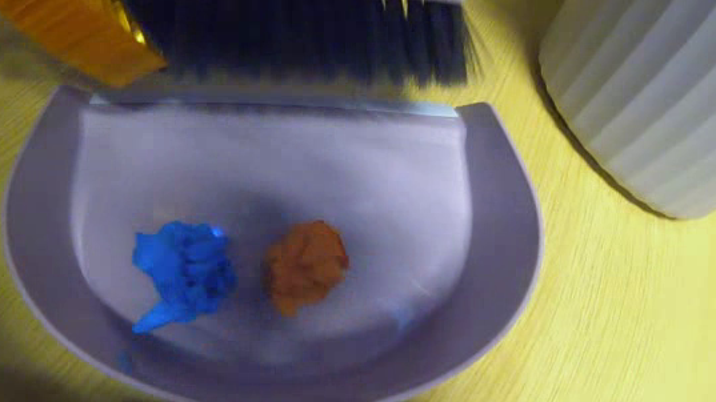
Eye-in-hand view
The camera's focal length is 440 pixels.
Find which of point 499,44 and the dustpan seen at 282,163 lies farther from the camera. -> point 499,44
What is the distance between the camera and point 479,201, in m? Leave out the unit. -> 0.182
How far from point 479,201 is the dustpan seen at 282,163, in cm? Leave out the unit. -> 8.8
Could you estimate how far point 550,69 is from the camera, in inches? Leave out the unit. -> 9.9
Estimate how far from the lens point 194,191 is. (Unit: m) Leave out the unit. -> 0.171
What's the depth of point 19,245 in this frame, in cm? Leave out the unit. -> 10.9
